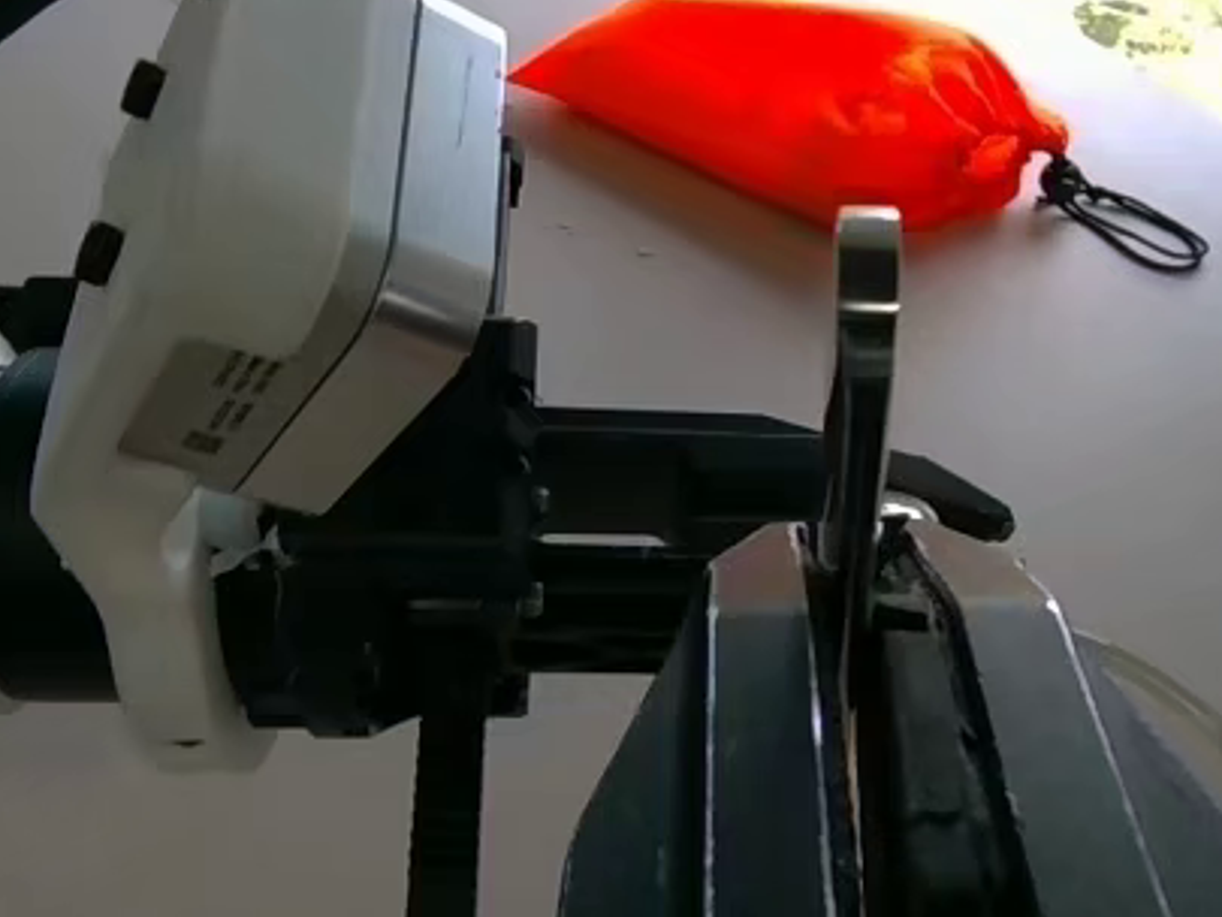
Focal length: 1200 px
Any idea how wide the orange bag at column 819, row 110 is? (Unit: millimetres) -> Something like 76 mm.
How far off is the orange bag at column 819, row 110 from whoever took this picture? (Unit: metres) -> Depth: 0.423 m.
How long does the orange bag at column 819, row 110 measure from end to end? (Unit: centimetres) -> close to 18.4 cm
